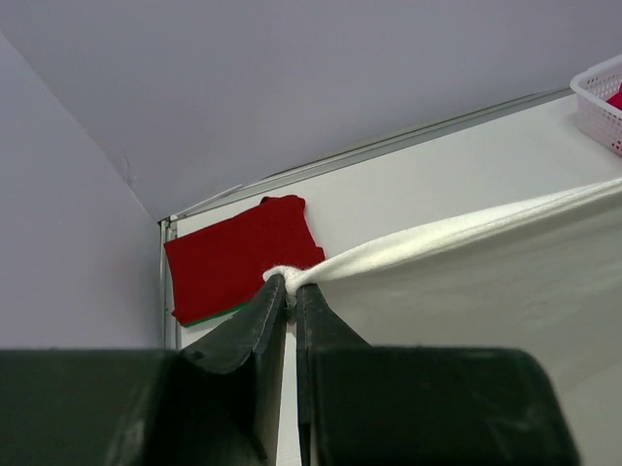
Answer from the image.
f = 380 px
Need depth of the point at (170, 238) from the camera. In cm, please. 83.1
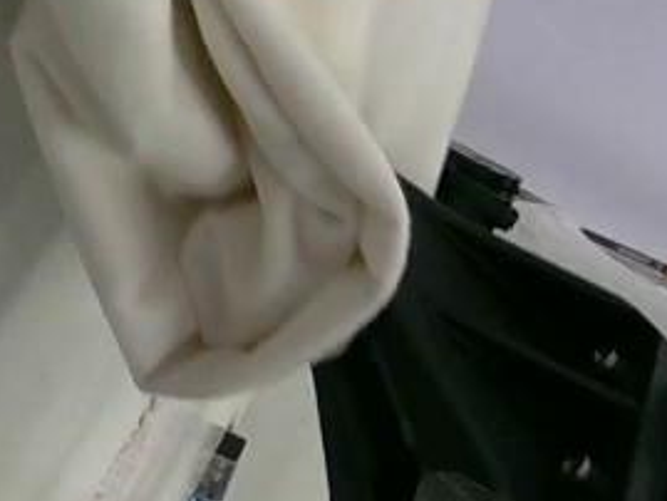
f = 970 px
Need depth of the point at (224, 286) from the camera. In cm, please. 18.4
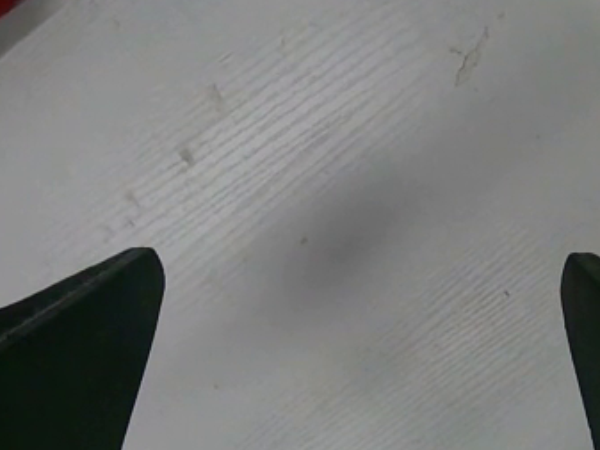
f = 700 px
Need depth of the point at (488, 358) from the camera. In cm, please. 30.9
